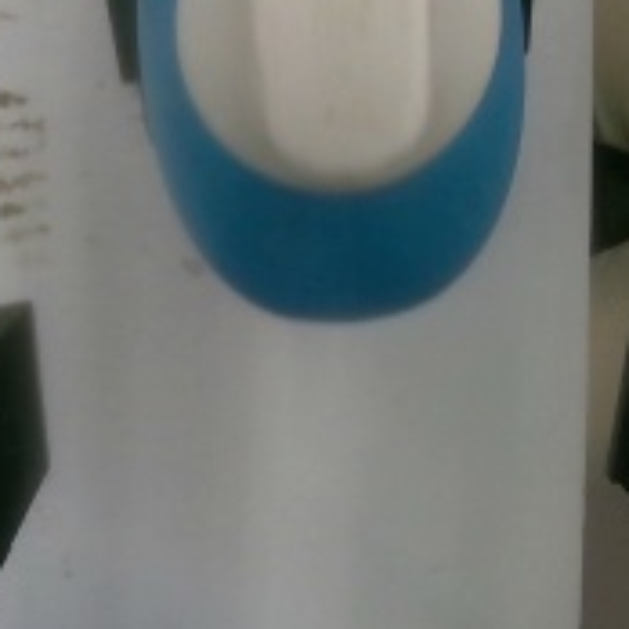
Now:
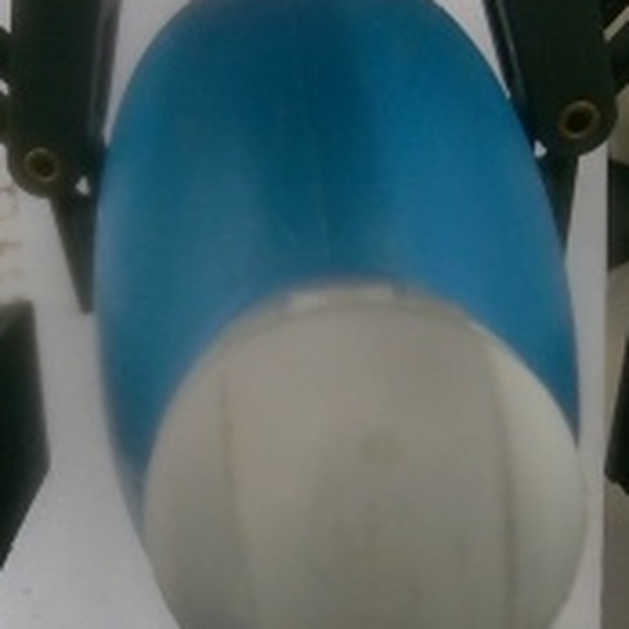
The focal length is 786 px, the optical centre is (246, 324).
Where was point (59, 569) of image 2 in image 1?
[68, 486]
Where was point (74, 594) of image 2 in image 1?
[81, 511]
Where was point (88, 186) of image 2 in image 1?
moved
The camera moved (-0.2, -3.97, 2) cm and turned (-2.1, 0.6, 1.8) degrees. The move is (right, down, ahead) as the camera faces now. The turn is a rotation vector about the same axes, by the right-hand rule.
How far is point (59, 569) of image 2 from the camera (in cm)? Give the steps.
Same point in image 1: (68, 486)
Lens distortion: small
Corrected for the turn = (68, 486) rotated by (2.1, -0.6, -1.8) degrees = (65, 462)
Disparity in y = 462 − 569 = -107 px
Pixels from centre = 462 − 324 = 138 px
Depth = (focal length × move down − pixels from centre × move ahead) ÷ disparity = (786 × (-3.97) − 138 × 2) ÷ (-107) = (-3120.42 − 276) ÷ (-107) = -3396.42 ÷ (-107) = 31.7 cm
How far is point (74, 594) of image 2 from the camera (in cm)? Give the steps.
Same point in image 1: (81, 511)
Lens distortion: small
Corrected for the turn = (81, 511) rotated by (2.1, -0.6, -1.8) degrees = (79, 486)
Disparity in y = 486 − 594 = -108 px
Pixels from centre = 486 − 324 = 162 px
Depth = (focal length × move down − pixels from centre × move ahead) ÷ disparity = (786 × (-3.97) − 162 × 2) ÷ (-108) = (-3120.42 − 324) ÷ (-108) = -3444.42 ÷ (-108) = 31.9 cm
